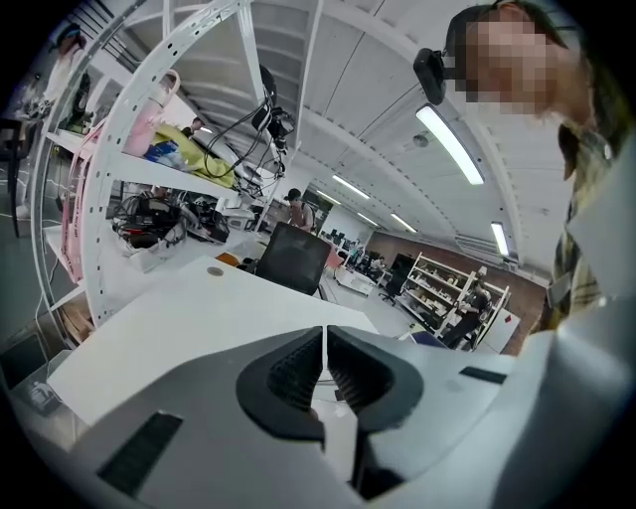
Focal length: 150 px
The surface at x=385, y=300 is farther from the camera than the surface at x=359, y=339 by 4134 mm.
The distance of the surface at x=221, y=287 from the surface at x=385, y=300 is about 4623 mm.
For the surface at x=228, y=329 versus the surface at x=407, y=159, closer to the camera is the surface at x=228, y=329.
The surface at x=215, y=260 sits 516 mm from the camera.
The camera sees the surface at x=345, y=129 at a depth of 2272 mm.
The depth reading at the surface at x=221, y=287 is 408 mm.
